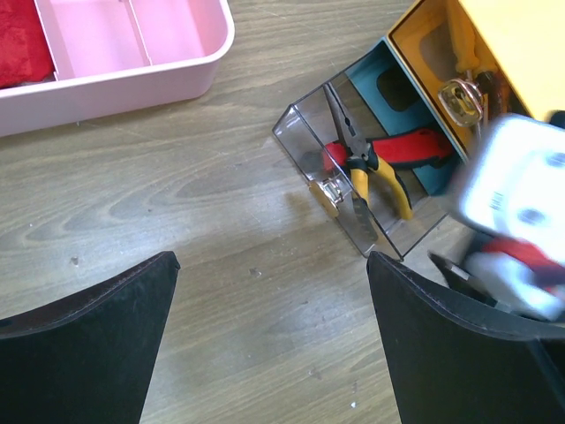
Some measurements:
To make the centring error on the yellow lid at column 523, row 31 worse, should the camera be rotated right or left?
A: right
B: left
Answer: B
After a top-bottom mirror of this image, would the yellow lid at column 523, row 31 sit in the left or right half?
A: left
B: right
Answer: B
